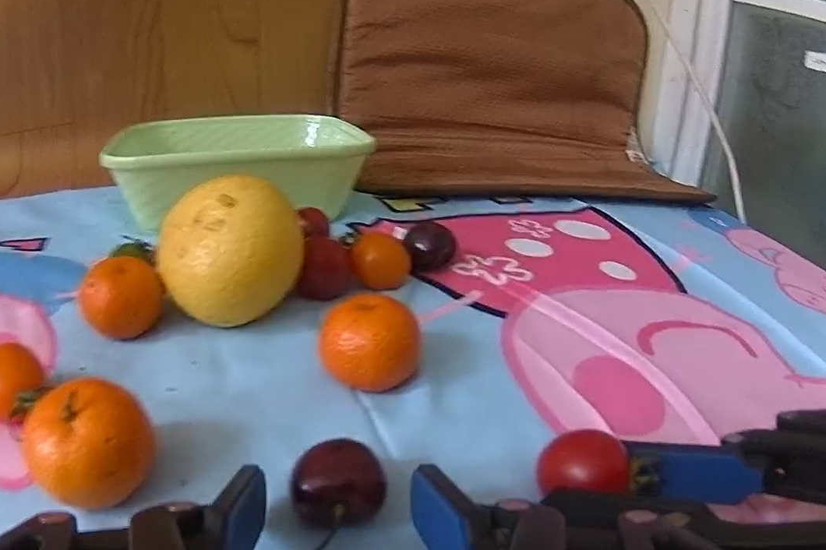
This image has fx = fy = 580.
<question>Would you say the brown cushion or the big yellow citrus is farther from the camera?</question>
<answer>the brown cushion</answer>
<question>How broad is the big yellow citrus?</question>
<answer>around 0.064 m</answer>
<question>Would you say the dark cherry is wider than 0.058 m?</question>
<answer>no</answer>
